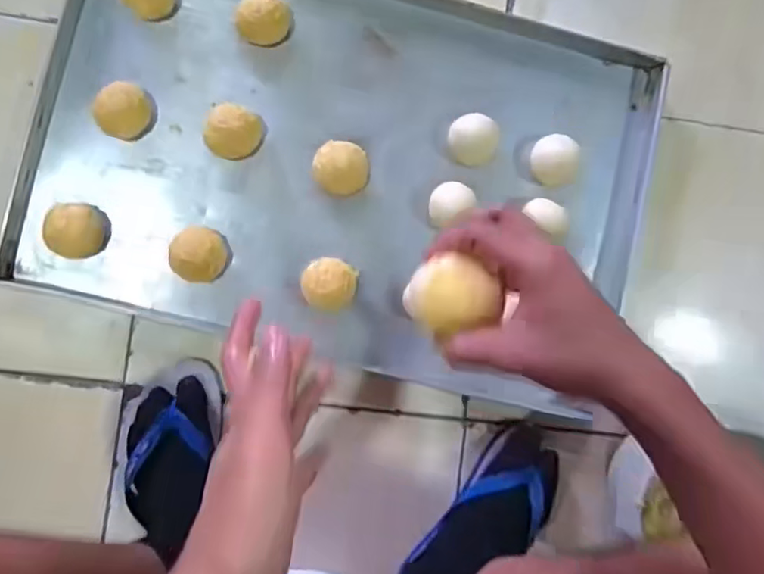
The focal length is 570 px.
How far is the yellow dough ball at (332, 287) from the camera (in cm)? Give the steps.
Edges: (299, 282), (358, 282)
True span ≈ 6.7 cm
Apparent span = 358 - 299 = 59 px
Depth = focal length · true span / apparent span = 570 · 6.7 / 59 = 64.7 cm
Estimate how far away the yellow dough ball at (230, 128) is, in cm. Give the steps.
Edges: (202, 132), (265, 132)
True span ≈ 7.2 cm
Apparent span = 265 - 202 = 63 px
Depth = focal length · true span / apparent span = 570 · 7.2 / 63 = 65.1 cm
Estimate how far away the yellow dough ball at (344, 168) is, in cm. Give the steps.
Edges: (311, 168), (370, 168)
True span ≈ 6.8 cm
Apparent span = 370 - 311 = 59 px
Depth = focal length · true span / apparent span = 570 · 6.8 / 59 = 65.7 cm
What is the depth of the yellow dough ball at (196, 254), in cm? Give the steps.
Edges: (168, 254), (231, 254)
True span ≈ 7.2 cm
Apparent span = 231 - 168 = 63 px
Depth = focal length · true span / apparent span = 570 · 7.2 / 63 = 65.1 cm
